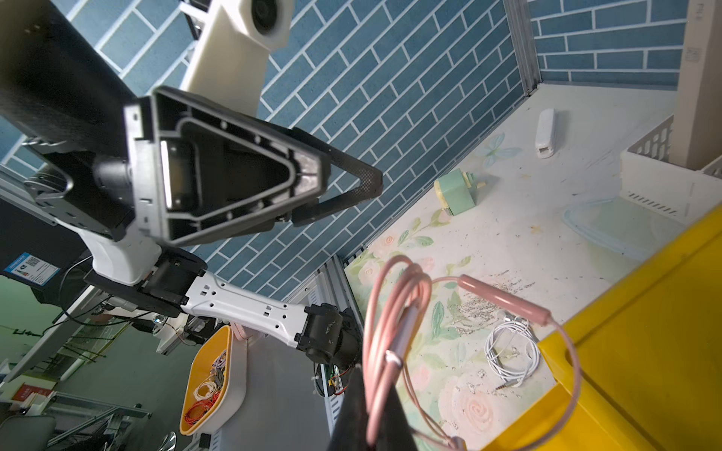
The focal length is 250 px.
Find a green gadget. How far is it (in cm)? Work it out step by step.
Pixel: (456, 192)
Opposite edges: (452, 171), (470, 208)
Size in pixels = √((470 - 452)² + (208 - 171)²) = 41 px
Physical size ≈ 8.6 cm
Depth = focal length · physical size / size in pixels = 250 · 8.6 / 41 = 52.4 cm
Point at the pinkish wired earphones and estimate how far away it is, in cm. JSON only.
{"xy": [391, 312], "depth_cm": 8.0}
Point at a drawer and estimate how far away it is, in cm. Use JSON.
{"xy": [639, 323], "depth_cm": 15.3}
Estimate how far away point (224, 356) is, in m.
0.741
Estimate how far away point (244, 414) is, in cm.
61.5
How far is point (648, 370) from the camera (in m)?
0.141
